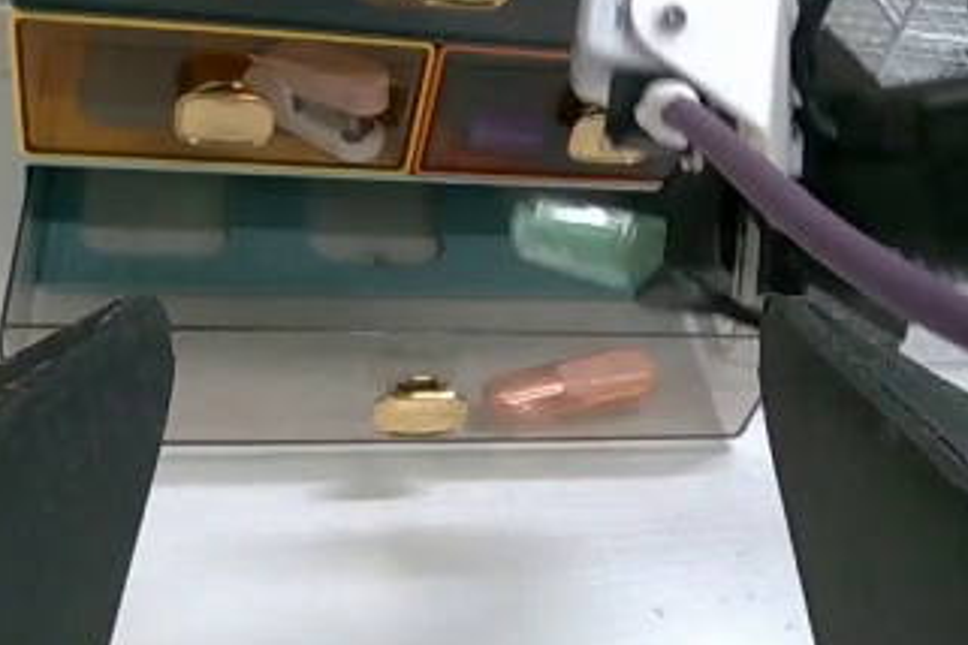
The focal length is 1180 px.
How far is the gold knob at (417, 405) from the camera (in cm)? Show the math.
Actual span ≈ 3.8 cm
Edge pixels: (375, 405), (468, 405)
Span in pixels = 468 - 375 = 93 px
Distance from the camera = focal length × actual span / span in pixels = 1180 × 3.8 / 93 = 48.2 cm
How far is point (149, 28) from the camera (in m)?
0.441
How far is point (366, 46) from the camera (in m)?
0.469
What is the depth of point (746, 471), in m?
0.547
